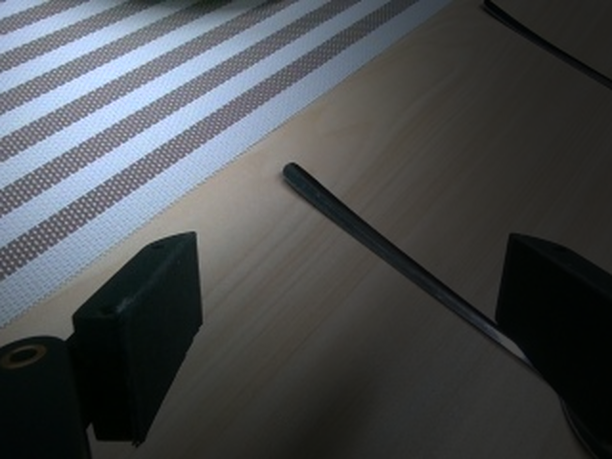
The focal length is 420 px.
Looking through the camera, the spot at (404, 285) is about 162 mm away.
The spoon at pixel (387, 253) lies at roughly 167 mm from the camera.
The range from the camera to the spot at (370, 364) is 145 mm.
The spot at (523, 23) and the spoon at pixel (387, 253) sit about 201 mm from each other.
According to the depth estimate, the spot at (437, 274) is 166 mm from the camera.
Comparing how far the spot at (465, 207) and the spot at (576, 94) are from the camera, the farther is the spot at (576, 94).
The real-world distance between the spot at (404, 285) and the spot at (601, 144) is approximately 147 mm.
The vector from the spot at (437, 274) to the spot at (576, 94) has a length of 155 mm.
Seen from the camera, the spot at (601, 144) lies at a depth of 216 mm.
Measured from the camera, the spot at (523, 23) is 261 mm away.
